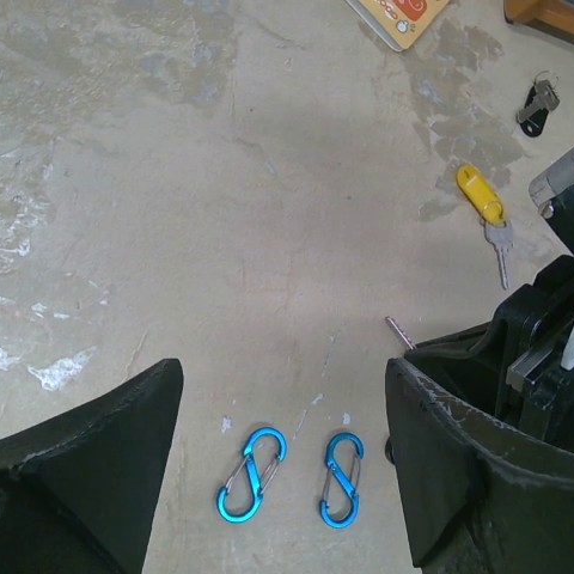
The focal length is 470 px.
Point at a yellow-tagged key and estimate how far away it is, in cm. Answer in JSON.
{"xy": [471, 182], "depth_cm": 32.9}
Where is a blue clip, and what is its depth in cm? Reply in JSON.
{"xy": [258, 483], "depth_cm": 24.9}
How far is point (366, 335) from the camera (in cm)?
28.8
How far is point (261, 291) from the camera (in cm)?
26.9
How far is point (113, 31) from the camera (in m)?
0.26
